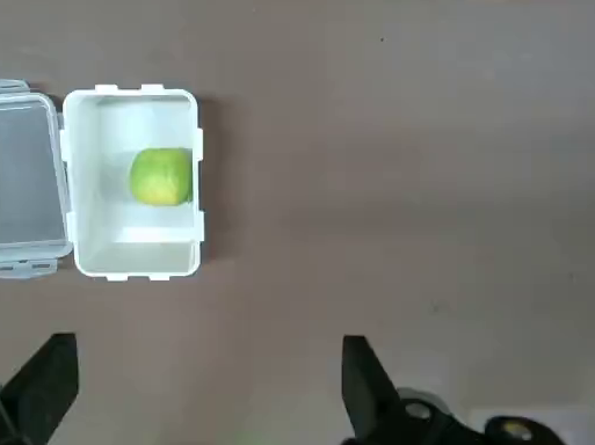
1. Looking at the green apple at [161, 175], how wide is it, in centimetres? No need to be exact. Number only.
7
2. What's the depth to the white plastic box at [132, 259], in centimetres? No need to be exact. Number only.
58
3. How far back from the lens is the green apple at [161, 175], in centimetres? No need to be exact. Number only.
53
